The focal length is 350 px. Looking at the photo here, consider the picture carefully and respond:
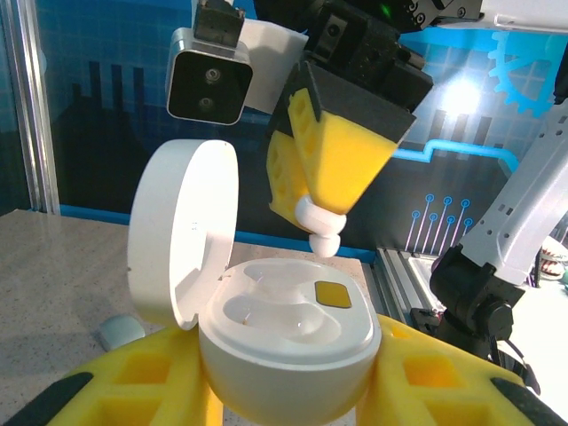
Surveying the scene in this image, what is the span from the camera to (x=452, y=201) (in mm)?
695

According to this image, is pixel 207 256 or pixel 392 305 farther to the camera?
pixel 392 305

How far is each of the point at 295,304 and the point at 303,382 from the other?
0.060 feet

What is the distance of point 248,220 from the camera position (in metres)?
0.74

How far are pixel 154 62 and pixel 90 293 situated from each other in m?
0.42

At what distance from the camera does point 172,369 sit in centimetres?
6.4

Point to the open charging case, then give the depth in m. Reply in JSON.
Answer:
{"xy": [288, 356], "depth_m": 0.061}

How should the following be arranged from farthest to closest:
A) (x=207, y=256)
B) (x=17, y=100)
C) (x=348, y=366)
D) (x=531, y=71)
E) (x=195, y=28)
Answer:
(x=17, y=100) > (x=531, y=71) > (x=195, y=28) > (x=207, y=256) > (x=348, y=366)

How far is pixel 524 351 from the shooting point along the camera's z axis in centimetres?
50.0

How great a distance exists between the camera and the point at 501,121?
0.64 meters

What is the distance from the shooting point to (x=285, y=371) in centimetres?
6.0

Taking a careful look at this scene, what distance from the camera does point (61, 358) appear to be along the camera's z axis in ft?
1.24

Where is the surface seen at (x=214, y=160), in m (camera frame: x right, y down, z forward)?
(-0.017, -0.013, 0.083)

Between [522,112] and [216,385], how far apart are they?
75.1 cm

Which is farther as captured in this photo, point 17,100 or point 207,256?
point 17,100

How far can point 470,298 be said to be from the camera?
1.228ft

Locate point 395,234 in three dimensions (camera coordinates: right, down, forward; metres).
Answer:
(0.235, 0.047, 0.729)

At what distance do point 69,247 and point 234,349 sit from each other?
2.092 ft
